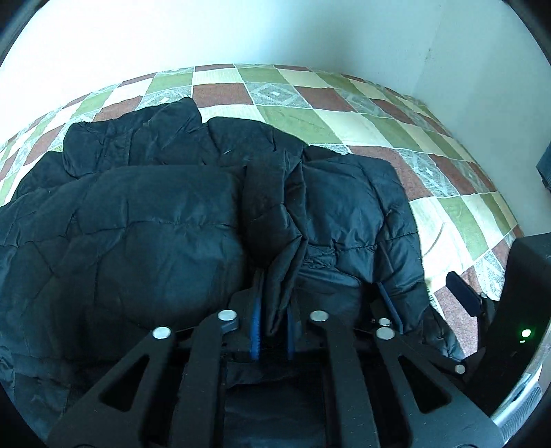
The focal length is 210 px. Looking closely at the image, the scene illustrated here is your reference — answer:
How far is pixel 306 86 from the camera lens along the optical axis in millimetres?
382

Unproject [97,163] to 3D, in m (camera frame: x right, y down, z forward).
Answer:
(-0.189, -0.063, 0.159)

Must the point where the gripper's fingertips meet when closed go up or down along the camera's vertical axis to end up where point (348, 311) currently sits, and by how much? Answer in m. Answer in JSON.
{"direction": "down", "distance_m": 0.028}

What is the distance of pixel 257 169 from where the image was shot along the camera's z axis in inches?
5.37

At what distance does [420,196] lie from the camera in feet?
0.76

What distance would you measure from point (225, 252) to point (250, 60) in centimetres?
56.6

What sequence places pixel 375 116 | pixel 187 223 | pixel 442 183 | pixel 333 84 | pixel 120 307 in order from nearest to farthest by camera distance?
pixel 120 307
pixel 187 223
pixel 442 183
pixel 375 116
pixel 333 84

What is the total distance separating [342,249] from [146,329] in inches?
5.59

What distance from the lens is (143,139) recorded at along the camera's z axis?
0.599ft

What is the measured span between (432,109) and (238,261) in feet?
2.94

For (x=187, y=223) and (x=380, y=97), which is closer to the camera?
(x=187, y=223)

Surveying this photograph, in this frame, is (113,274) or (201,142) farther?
(201,142)

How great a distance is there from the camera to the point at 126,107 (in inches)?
10.56

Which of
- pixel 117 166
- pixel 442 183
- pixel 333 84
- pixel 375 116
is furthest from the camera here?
pixel 333 84

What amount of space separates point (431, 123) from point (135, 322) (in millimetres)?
743

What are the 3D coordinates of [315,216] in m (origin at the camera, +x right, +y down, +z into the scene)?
(0.029, -0.005, 0.156)

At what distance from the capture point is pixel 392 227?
159mm

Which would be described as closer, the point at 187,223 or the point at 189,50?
the point at 187,223

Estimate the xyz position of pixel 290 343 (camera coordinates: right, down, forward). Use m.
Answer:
(0.005, 0.042, 0.065)

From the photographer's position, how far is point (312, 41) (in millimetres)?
434

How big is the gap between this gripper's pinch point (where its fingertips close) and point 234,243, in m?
0.03

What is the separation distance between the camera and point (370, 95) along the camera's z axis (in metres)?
0.43

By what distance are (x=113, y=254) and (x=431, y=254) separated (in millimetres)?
276

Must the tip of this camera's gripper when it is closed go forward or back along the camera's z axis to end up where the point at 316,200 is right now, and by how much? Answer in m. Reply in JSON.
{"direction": "forward", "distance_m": 0.028}

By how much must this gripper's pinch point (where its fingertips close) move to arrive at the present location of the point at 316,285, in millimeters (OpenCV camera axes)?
(29, 10, 14)

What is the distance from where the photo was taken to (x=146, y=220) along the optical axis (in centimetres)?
11.2
